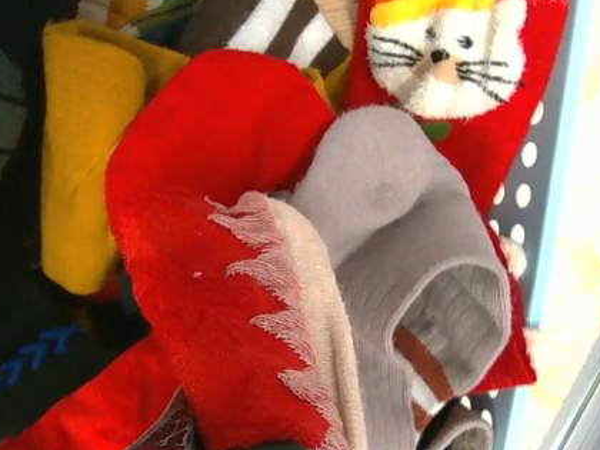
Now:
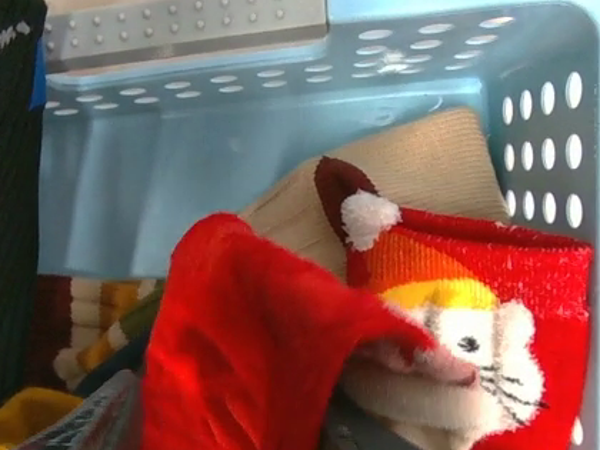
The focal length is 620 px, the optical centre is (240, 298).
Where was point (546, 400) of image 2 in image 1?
[524, 79]
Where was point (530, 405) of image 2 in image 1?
[511, 83]
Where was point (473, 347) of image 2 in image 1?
[469, 44]
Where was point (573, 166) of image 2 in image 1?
out of view
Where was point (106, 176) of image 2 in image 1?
out of view
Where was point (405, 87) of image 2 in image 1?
out of view
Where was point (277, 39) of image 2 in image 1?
out of view
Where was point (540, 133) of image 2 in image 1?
out of view
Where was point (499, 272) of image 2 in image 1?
out of view
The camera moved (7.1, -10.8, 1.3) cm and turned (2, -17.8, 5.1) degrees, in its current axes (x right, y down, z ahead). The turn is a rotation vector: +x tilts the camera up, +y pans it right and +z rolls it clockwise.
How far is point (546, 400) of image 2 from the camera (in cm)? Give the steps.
In image 1: (524, 79)
Lens distortion: small
Without the rotation = (524, 79) rotated by (-2, 17.8, -5.1) degrees = (772, 19)
Disparity in y = 19 - 400 = -381 px
Pixels from centre = 19 - 298 = -279 px
Depth = (focal length * move down - pixels from centre * move ahead) / disparity = (620 * (-10.8) - (-279) * 1.3) / (-381) = (-6696 - (-362.7)) / (-381) = -6333.3 / (-381) = 16.6 cm
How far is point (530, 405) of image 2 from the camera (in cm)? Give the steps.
In image 1: (511, 83)
Lens distortion: small
Without the rotation = (511, 83) rotated by (-2, 17.8, -5.1) degrees = (754, 27)
Disparity in y = 27 - 405 = -378 px
Pixels from centre = 27 - 298 = -271 px
Depth = (focal length * move down - pixels from centre * move ahead) / disparity = (620 * (-10.8) - (-271) * 1.3) / (-378) = (-6696 - (-352.3)) / (-378) = -6343.7 / (-378) = 16.8 cm
